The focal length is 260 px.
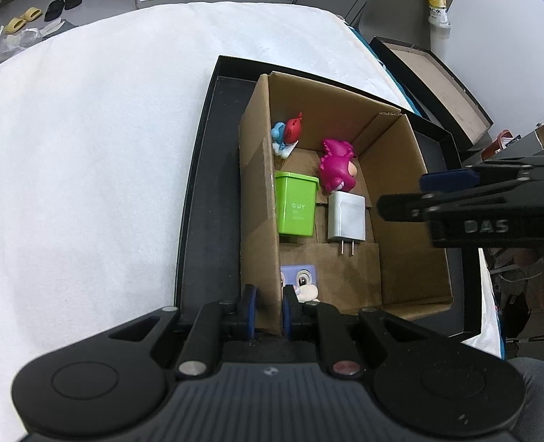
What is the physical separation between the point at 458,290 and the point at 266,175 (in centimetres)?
35.9

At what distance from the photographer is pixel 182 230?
8.15 inches

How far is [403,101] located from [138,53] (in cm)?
45.5

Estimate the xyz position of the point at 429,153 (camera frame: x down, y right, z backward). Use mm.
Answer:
(-119, 276, -390)

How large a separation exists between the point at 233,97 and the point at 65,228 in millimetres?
244

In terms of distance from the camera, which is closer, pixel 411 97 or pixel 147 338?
pixel 147 338

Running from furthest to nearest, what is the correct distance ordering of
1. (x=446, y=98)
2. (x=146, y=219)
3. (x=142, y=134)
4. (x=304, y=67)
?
(x=446, y=98) > (x=304, y=67) > (x=142, y=134) > (x=146, y=219)

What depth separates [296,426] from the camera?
0.130ft

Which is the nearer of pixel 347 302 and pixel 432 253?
pixel 432 253

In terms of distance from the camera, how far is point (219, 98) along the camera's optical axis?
296mm

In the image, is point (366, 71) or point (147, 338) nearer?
point (147, 338)

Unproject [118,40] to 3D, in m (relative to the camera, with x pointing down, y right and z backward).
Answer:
(-0.280, -0.233, -0.279)

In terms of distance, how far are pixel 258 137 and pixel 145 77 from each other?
0.218 m

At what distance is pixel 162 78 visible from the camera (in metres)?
0.280

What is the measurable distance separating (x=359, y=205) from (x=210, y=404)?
9.54 inches

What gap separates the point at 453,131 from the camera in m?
0.455

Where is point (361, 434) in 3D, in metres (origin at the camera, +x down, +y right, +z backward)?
(0.041, 0.018, -0.036)

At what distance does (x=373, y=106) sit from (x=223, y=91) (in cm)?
18.4

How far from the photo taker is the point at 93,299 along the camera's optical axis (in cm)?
18.5

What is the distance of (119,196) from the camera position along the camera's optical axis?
22.2cm

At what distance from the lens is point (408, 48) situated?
60.2 centimetres

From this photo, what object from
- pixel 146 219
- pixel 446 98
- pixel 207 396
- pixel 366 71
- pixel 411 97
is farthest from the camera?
pixel 446 98

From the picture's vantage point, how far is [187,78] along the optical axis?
0.956 feet
